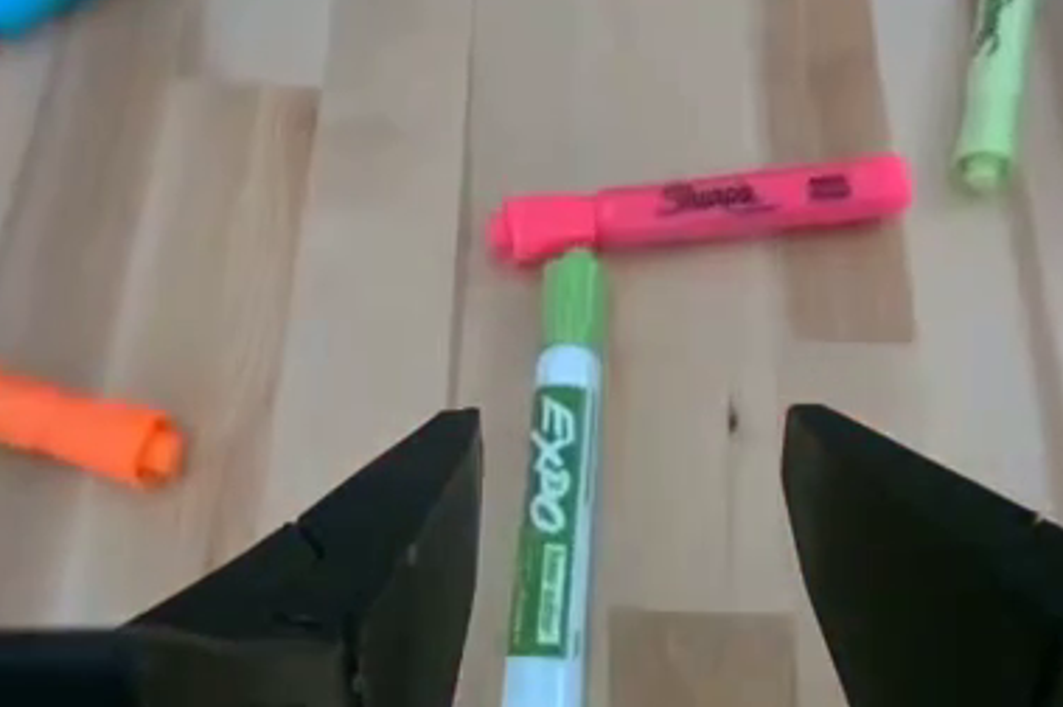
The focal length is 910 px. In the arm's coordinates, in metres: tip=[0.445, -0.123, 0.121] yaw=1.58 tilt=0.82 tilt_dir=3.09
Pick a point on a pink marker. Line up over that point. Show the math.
Pink marker: at (772, 200)
Going straight down, the gripper lands at: (573, 593)
Offset right in the image: about 0.056 m
Offset up in the image: about 0.104 m
Image right, in the arm's axes = (cos(yaw), sin(yaw)) = (cos(1.58), sin(1.58)) = (-0.009, 1.000)
Image up, in the arm's axes = (-sin(yaw), cos(yaw)) = (-1.000, -0.009)
Move = offset right * image right + offset up * image up = 0.056 * (-0.009, 1.000) + 0.104 * (-1.000, -0.009) = (-0.105, 0.055) m
Goal = tip + move = (0.445, -0.123) + (-0.105, 0.055) = (0.340, -0.068) m
Distance to move = sqrt((-0.105)^2 + 0.055^2) = 0.119 m
Lined up before moving (within 0.02 m)? 0.119 >= 0.02, so no
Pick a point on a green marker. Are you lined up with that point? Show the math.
Green marker: at (542, 674)
Going straight down, the gripper lands at: (573, 593)
Offset right in the image: about -0.006 m
Offset up in the image: about -0.018 m
Image right, in the arm's axes = (cos(yaw), sin(yaw)) = (cos(1.58), sin(1.58)) = (-0.009, 1.000)
Image up, in the arm's axes = (-sin(yaw), cos(yaw)) = (-1.000, -0.009)
Move = offset right * image right + offset up * image up = -0.006 * (-0.009, 1.000) + (-0.018) * (-1.000, -0.009) = (0.018, -0.006) m
Goal = tip + move = (0.445, -0.123) + (0.018, -0.006) = (0.463, -0.129) m
Distance to move = sqrt(0.018^2 + (-0.006)^2) = 0.019 m
Lined up (within 0.02 m)? 0.019 < 0.02, so yes
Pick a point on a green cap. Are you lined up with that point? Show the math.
Green cap: at (573, 298)
Going straight down, the gripper lands at: (573, 593)
Offset right in the image: about 0.001 m
Offset up in the image: about 0.073 m
Image right, in the arm's axes = (cos(yaw), sin(yaw)) = (cos(1.58), sin(1.58)) = (-0.009, 1.000)
Image up, in the arm's axes = (-sin(yaw), cos(yaw)) = (-1.000, -0.009)
Move = offset right * image right + offset up * image up = 0.001 * (-0.009, 1.000) + 0.073 * (-1.000, -0.009) = (-0.073, 0.000) m
Goal = tip + move = (0.445, -0.123) + (-0.073, 0.000) = (0.372, -0.123) m
Distance to move = sqrt((-0.073)^2 + 0.000^2) = 0.073 m
Lined up (within 0.02 m)? 0.073 >= 0.02, so no
